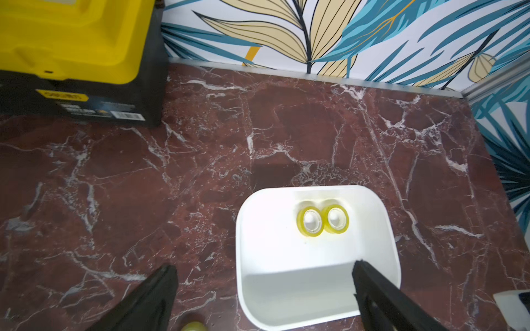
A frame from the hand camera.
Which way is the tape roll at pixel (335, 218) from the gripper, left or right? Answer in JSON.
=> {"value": "right"}
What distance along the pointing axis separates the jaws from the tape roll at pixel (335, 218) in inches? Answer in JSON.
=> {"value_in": 7.7}
